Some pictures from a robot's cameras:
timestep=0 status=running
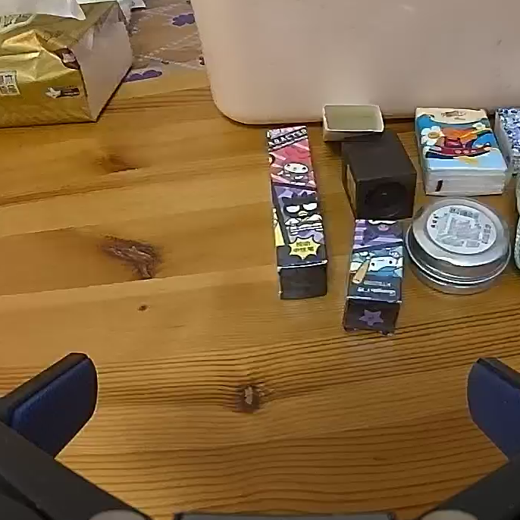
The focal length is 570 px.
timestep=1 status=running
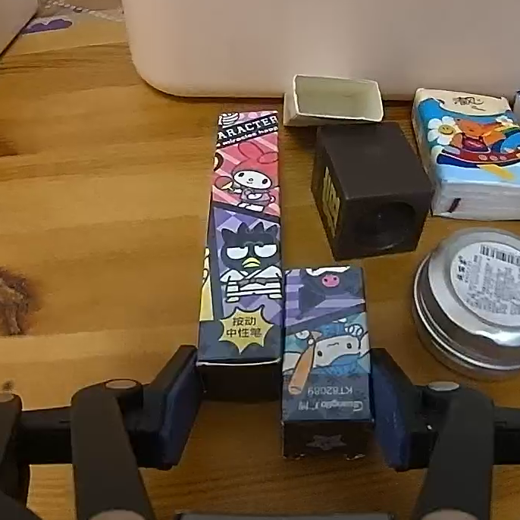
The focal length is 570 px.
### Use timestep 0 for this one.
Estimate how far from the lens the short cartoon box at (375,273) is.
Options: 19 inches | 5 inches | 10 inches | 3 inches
10 inches

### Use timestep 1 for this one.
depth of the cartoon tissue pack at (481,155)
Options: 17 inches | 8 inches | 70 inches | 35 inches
8 inches

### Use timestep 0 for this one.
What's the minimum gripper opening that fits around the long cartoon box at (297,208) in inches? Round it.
1 inch.

